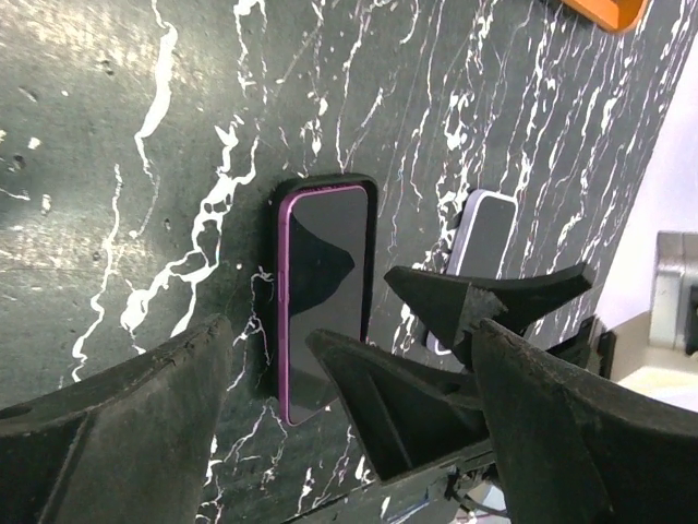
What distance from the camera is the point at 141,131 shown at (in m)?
0.206

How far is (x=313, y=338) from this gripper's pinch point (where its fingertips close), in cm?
9.3

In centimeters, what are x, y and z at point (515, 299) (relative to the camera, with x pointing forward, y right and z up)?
(26.9, 9.6, -2.2)

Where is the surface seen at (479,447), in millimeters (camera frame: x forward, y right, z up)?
(196, 55, -78)

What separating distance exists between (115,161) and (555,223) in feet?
1.587

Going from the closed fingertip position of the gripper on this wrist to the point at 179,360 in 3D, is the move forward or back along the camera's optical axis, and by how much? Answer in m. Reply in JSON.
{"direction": "back", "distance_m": 0.047}

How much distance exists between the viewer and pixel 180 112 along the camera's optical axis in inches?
8.46

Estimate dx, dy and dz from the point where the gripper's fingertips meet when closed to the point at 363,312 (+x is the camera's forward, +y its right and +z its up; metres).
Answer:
(0.182, 0.010, -0.016)

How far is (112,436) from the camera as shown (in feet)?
0.243

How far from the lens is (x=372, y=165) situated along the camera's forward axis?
1.014 ft

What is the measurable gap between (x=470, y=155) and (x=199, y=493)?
13.11 inches

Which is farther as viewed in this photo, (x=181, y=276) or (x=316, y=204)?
(x=316, y=204)

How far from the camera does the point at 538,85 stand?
0.422m

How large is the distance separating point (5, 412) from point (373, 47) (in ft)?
0.861

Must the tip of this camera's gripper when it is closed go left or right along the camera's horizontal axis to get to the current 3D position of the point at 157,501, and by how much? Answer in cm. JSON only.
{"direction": "left", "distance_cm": 3.8}

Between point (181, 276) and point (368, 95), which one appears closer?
point (181, 276)

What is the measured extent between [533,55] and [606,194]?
1.043 ft

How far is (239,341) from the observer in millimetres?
279

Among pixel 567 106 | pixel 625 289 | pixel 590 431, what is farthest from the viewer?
pixel 625 289

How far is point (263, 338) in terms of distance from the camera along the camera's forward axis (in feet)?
0.956

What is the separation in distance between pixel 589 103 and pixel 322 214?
1.292 ft

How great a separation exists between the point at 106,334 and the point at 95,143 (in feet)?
0.289

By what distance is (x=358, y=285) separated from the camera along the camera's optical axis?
316 mm

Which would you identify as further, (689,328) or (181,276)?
(181,276)

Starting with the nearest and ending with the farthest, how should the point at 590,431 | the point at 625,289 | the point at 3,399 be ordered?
the point at 590,431 → the point at 3,399 → the point at 625,289

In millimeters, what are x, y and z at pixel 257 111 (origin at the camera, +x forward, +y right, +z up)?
(241, -46, 76)

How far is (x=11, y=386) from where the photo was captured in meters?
0.201
